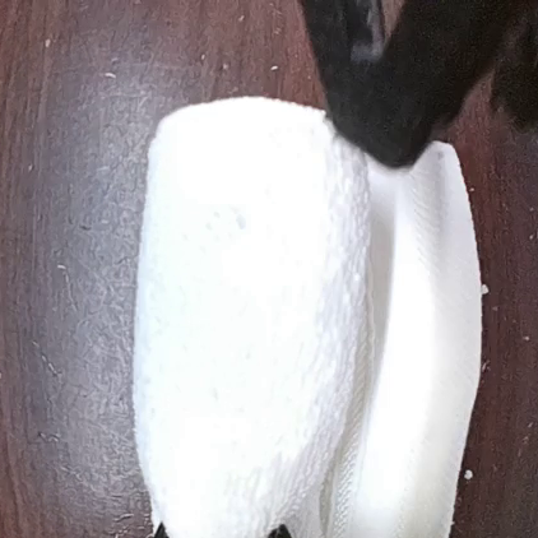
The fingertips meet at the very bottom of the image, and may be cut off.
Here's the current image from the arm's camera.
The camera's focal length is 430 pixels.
Reaching the white towel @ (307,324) means the fingers travel 0.5 inches right, 2.1 inches up and 0.1 inches forward.
